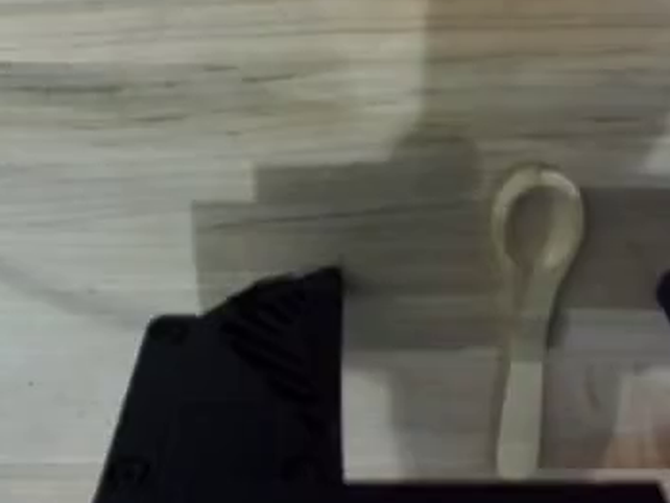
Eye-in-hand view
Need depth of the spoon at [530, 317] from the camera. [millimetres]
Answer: Approximately 210 millimetres
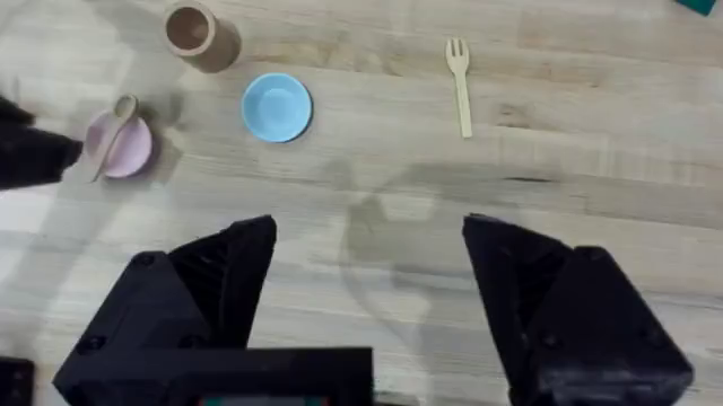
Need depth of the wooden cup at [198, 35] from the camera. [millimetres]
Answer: Approximately 461 millimetres
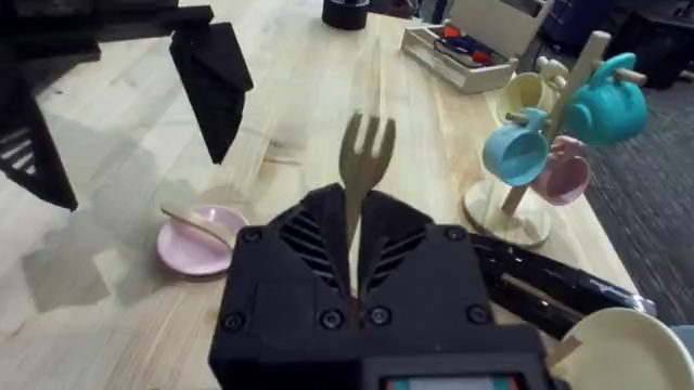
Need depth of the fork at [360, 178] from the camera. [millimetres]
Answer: Approximately 189 millimetres
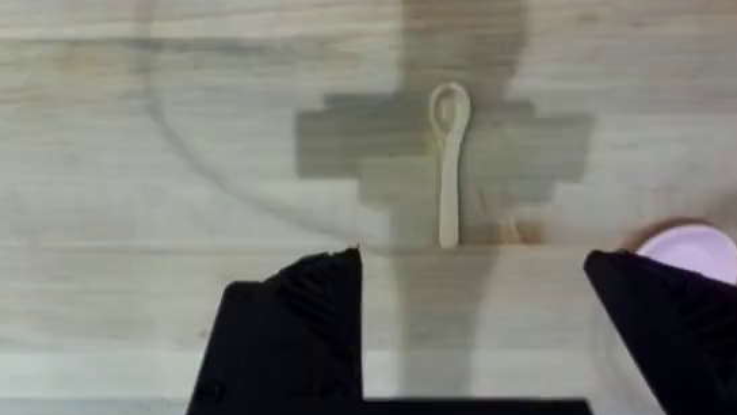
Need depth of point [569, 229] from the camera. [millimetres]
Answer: Approximately 343 millimetres
